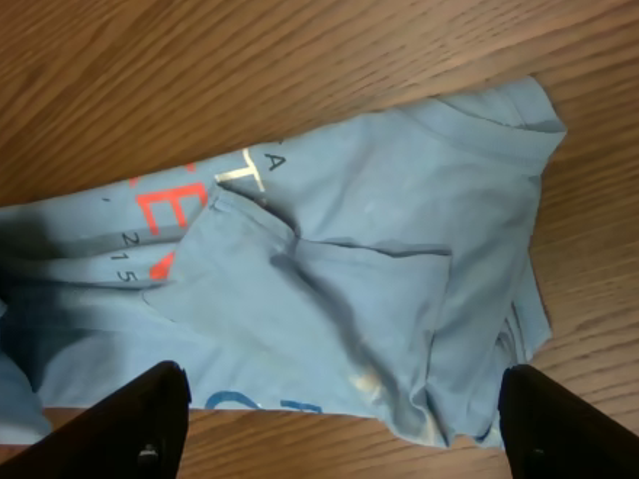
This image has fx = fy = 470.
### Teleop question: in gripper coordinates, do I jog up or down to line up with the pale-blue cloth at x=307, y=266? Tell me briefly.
Shift down.

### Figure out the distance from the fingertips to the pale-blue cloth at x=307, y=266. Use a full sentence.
The separation between the fingertips and the pale-blue cloth at x=307, y=266 measures 20.6 cm.

